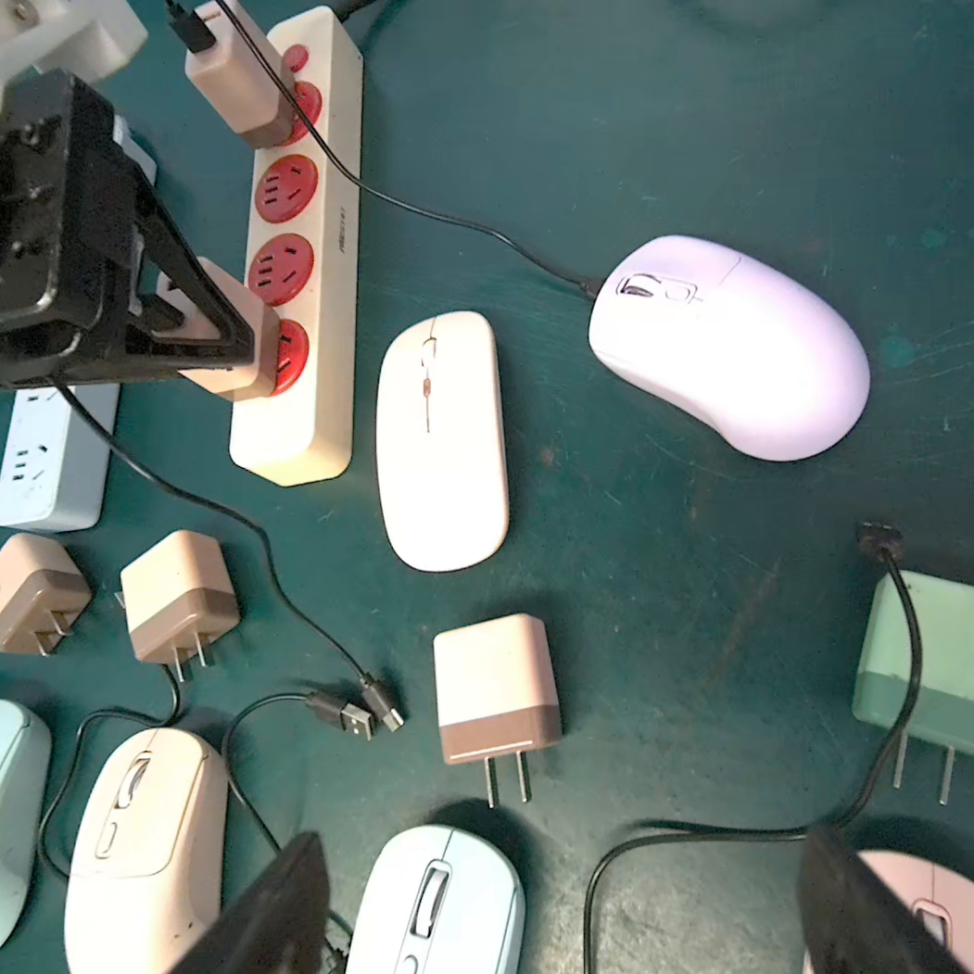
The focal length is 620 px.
Q1. To grab the white power strip at (52, 461), should the gripper move toward the right or left side of the image?
A1. left

Q2. Is there more horizontal room between the green charger at (945, 663) and the left edge of the photo than between it and the right edge?
A2. yes

Q3. If the gripper traveled in a straight line from the camera to each object, which trip would be longer, the green charger at (945, 663) or the white power strip at (52, 461)?
A3. the white power strip

Q4. Suppose someone stood far beyond both objects, looking straight back toward the camera. Which would be farther from them, the green charger at (945, 663) or the white power strip at (52, 461)?
A4. the green charger

Q5. If a tool must reach the green charger at (945, 663) from the side facing the white power strip at (52, 461), is that left or right, from the camera's view?
A5. left

